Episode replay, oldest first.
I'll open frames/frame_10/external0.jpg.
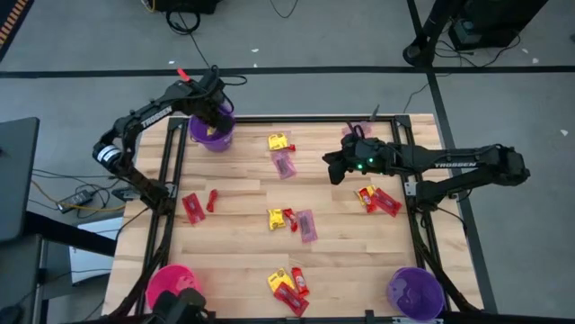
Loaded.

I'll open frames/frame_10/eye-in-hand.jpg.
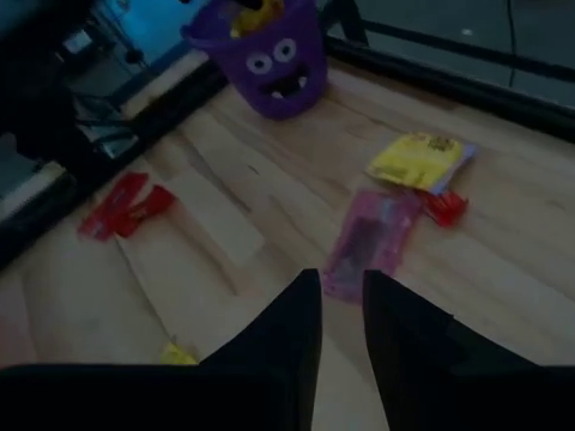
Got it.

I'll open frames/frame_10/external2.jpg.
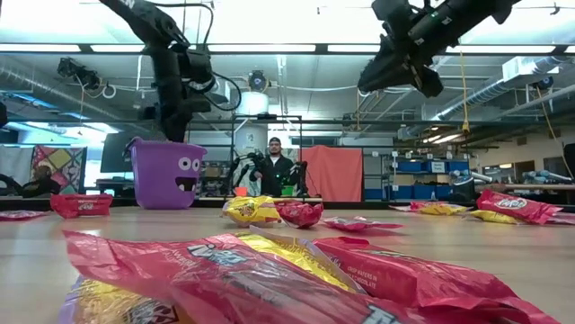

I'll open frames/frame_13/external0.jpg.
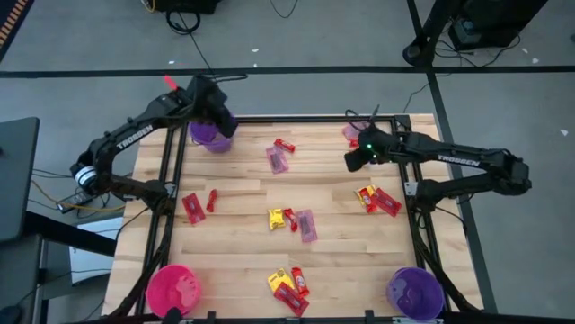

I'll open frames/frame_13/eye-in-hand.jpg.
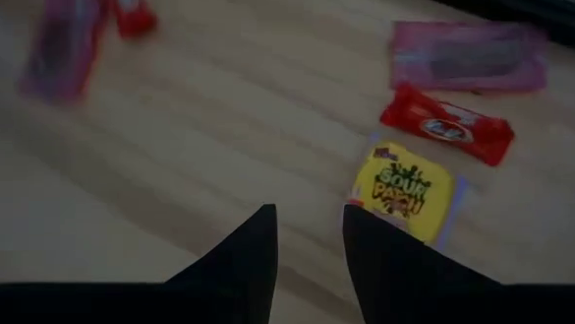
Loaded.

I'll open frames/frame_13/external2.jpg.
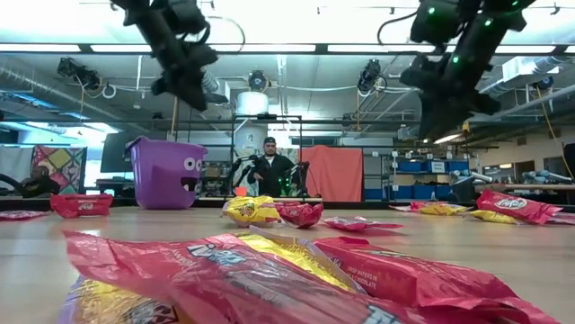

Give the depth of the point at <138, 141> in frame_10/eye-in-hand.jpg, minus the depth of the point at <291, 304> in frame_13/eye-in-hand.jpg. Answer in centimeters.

37.5 cm

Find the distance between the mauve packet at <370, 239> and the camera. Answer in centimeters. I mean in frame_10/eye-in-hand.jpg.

About 35.7 cm

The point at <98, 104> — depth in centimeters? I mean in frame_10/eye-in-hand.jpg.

About 66.7 cm

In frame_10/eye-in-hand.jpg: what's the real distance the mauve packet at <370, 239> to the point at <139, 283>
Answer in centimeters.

About 26.5 cm

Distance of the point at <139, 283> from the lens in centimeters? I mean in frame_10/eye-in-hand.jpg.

About 44.6 cm

